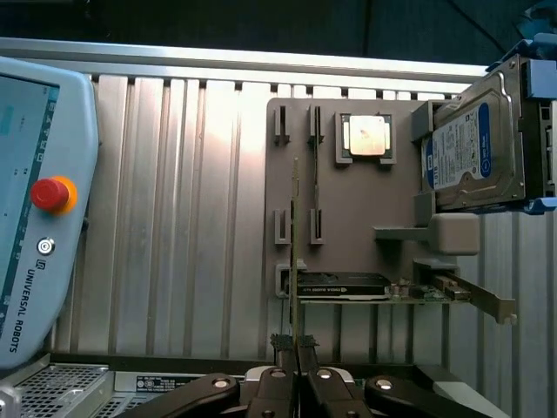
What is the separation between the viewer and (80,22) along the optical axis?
48.43 inches

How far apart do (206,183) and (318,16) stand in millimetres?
1167

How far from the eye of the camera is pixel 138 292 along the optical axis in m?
0.361

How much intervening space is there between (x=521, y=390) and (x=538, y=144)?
0.978ft

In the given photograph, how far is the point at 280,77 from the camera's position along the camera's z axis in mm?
385

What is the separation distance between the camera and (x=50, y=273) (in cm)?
32.5

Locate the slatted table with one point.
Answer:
(174, 218)

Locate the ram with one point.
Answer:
[294, 253]

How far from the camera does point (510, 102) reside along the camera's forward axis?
23.6cm

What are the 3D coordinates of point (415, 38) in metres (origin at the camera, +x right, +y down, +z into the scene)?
(0.525, -0.664, 1.293)

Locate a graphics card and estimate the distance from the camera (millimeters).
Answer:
(345, 286), 289 millimeters

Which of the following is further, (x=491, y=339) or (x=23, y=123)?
(x=491, y=339)

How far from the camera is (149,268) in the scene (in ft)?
1.193

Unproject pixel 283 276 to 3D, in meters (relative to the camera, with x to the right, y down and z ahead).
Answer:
(0.005, 0.061, 0.328)

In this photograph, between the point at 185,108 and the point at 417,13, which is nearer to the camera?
the point at 185,108

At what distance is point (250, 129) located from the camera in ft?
1.245

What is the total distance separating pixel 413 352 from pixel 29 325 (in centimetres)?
39.1

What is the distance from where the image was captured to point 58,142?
0.331m

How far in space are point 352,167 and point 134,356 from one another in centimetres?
29.9

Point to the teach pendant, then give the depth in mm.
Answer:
[34, 226], 327 mm

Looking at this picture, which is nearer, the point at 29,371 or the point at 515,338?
the point at 29,371
